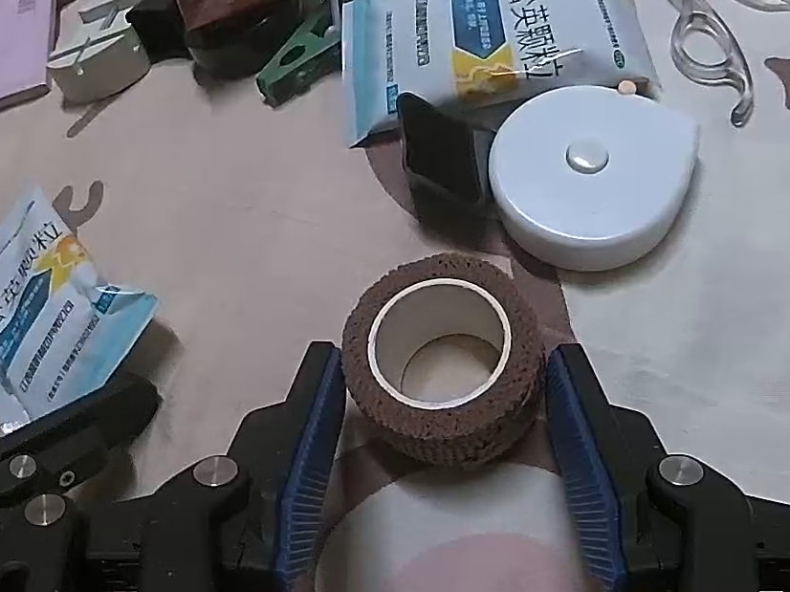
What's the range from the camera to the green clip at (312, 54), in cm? Looks like 19.2 centimetres.
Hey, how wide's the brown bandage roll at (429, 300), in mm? Approximately 39 millimetres.
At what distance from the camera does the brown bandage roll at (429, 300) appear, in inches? Approximately 5.0 inches.
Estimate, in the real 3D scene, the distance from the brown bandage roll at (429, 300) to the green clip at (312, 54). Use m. The distance is about 0.106 metres.
